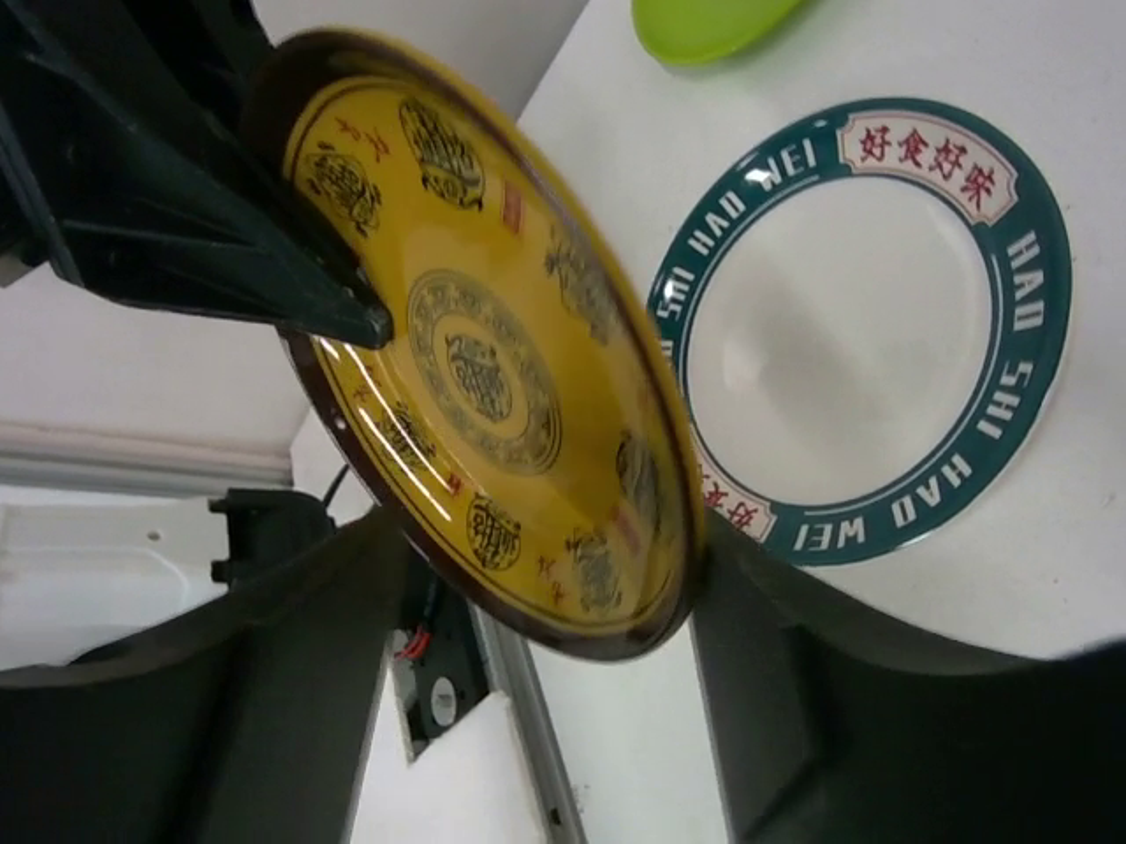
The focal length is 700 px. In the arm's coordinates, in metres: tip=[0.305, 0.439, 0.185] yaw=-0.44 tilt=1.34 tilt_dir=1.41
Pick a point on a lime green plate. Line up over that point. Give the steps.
Lime green plate: at (678, 30)
Where the gripper would land: (589, 524)
Gap right in the picture ≈ -0.053 m (measured parallel to the ground, though from here the point appears right of the landing spot)
Gap up in the picture ≈ 0.280 m
Picture right, in the arm's axes = (cos(yaw), sin(yaw)) = (cos(-0.44), sin(-0.44)) = (0.905, -0.426)
Picture up, in the arm's axes = (-sin(yaw), cos(yaw)) = (0.426, 0.905)
Move = gap right · picture right + gap up · picture up = -0.053 · (0.905, -0.426) + 0.280 · (0.426, 0.905) = (0.071, 0.276) m
New position = tip + move = (0.305, 0.439) + (0.071, 0.276) = (0.376, 0.715) m
Distance to move = √(0.071² + 0.276²) = 0.285 m
Lined up before the move (within 0.02 m)? 0.285 ≥ 0.02, so no
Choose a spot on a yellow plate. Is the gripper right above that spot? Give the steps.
Yellow plate: at (518, 421)
Where the gripper would land: (589, 524)
Gap right in the picture ≈ -0.009 m
Gap up in the picture ≈ 0.024 m
Picture right, in the arm's axes = (cos(yaw), sin(yaw)) = (cos(-0.44), sin(-0.44)) = (0.905, -0.426)
Picture up, in the arm's axes = (-sin(yaw), cos(yaw)) = (0.426, 0.905)
Move = gap right · picture right + gap up · picture up = -0.009 · (0.905, -0.426) + 0.024 · (0.426, 0.905) = (0.002, 0.026) m
New position = tip + move = (0.305, 0.439) + (0.002, 0.026) = (0.307, 0.465) m
Distance to move = √(0.002² + 0.026²) = 0.026 m
Lined up (within 0.02 m)? 0.026 ≥ 0.02, so no
